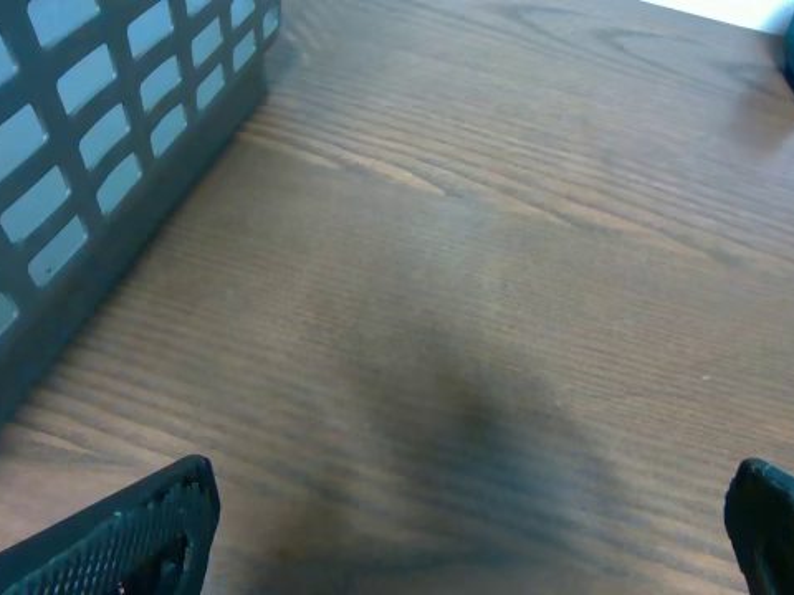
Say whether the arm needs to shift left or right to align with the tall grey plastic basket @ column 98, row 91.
left

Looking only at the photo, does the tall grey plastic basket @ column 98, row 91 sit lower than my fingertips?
No

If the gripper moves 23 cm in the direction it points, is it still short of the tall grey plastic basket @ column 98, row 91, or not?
No

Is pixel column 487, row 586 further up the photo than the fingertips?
No

